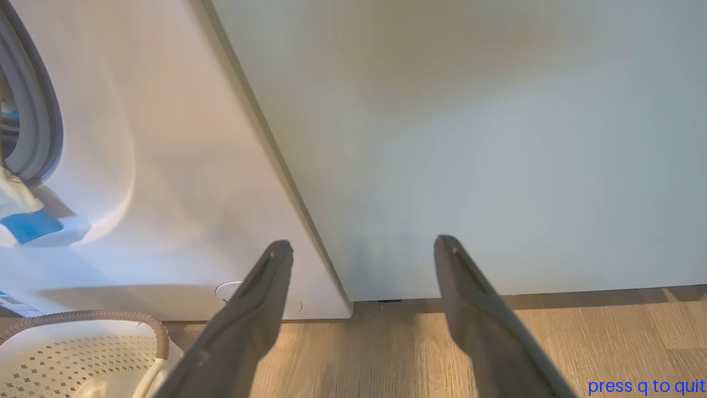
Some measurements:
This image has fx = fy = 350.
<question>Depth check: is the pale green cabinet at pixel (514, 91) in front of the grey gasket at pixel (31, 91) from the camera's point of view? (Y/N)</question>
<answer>Y</answer>
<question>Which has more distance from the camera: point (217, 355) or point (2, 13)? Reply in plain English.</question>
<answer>It's point (2, 13).</answer>
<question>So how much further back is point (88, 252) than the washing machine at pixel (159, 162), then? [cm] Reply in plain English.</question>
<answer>The gap is 12.0 cm.</answer>
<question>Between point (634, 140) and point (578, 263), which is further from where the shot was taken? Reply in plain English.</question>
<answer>Farther: point (578, 263)</answer>
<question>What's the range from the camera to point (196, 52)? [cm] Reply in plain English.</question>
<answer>Depth: 20.6 cm.</answer>
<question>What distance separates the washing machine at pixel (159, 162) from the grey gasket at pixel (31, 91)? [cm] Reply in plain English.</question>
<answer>Somewhere around 10.5 cm.</answer>
